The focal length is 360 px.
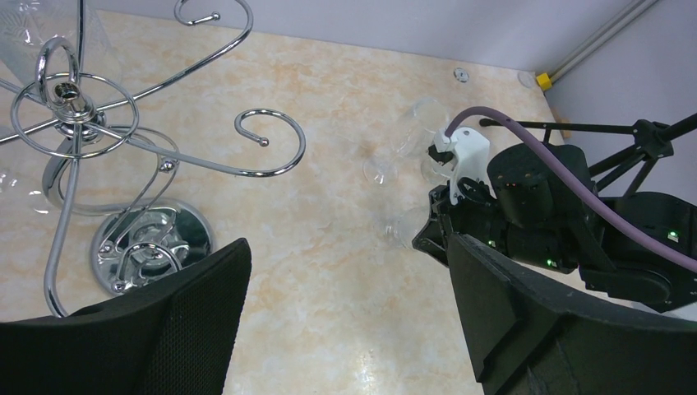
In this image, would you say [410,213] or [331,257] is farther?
[410,213]

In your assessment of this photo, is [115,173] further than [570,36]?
No

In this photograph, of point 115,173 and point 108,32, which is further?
point 108,32

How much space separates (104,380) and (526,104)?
3.224 feet

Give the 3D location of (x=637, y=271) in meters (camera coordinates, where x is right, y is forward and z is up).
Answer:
(0.208, 0.258, -0.055)

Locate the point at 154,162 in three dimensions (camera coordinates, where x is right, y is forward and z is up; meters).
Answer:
(-0.291, 0.516, 0.051)

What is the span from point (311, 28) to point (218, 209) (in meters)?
0.406

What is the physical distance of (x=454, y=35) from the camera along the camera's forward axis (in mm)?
777

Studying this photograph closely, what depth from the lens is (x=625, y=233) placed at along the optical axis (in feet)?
0.817

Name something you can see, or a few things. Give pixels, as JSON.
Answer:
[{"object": "wine glass rack", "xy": [70, 102]}]

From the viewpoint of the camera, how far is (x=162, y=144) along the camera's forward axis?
0.530 meters

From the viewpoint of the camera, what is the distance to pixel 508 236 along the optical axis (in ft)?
1.101

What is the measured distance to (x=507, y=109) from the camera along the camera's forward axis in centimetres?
84.7

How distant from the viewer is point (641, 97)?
770 millimetres

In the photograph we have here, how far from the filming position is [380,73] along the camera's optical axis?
2.439 ft

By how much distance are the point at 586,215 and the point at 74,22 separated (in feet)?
1.257

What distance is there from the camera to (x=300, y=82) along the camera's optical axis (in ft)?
2.172

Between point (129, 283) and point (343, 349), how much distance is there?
29.3 centimetres
